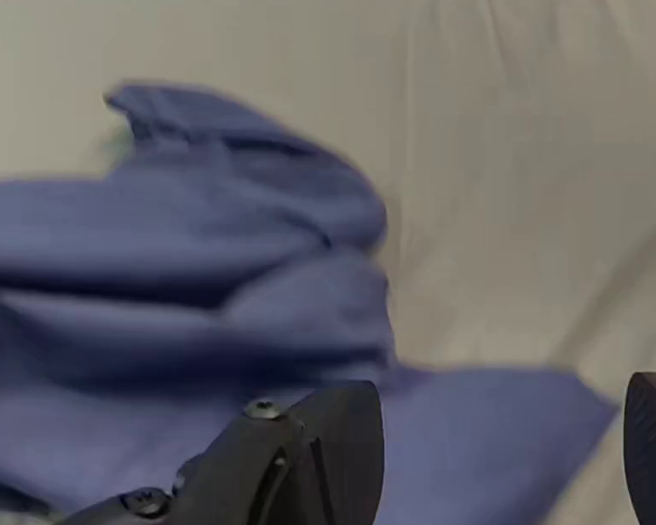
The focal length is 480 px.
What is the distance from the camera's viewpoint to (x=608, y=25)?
27.4 cm

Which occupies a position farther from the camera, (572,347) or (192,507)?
(572,347)

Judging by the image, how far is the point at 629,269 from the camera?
0.189 meters

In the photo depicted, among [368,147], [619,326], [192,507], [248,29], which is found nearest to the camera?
[192,507]

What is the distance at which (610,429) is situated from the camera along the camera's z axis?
0.161 metres

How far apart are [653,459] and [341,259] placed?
0.524 ft

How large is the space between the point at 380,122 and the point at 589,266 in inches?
5.87

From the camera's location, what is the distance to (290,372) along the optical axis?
0.216m

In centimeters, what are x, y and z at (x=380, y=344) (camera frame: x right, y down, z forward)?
(2.1, 3.4, 20.4)

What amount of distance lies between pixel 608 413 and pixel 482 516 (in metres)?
0.063

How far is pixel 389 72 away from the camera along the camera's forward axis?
0.993ft

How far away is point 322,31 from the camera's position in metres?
0.350

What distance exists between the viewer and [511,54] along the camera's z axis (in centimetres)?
28.2

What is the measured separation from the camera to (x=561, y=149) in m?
0.233

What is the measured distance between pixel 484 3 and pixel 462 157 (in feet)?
0.535

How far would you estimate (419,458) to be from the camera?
17.4 cm

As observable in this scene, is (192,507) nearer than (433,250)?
Yes

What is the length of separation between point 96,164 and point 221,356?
0.203 meters

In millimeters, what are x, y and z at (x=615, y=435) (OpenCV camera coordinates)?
(104, 73, 159)

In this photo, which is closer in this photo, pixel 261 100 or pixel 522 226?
pixel 522 226

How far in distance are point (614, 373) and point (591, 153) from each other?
0.404 feet

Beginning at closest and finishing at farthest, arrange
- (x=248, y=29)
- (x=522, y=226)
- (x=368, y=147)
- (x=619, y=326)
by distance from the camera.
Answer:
(x=619, y=326) < (x=522, y=226) < (x=368, y=147) < (x=248, y=29)

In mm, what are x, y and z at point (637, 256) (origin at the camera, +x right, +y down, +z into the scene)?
(140, 1, 190)
